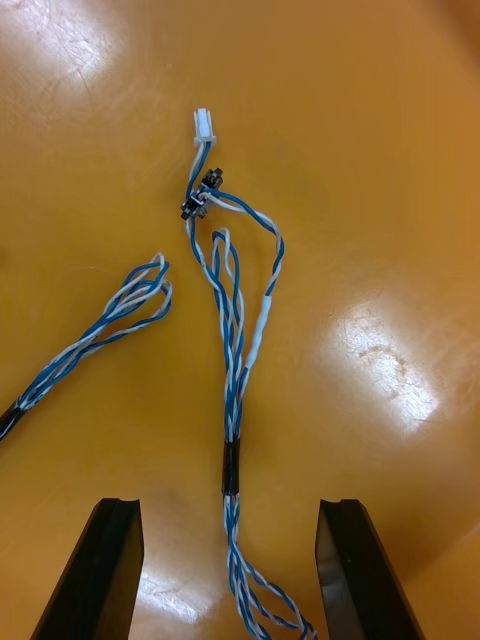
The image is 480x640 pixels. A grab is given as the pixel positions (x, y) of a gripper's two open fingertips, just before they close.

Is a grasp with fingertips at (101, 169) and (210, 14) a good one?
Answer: No

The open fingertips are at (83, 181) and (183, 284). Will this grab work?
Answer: No

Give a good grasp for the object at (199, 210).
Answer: [[160, 248], [244, 144]]

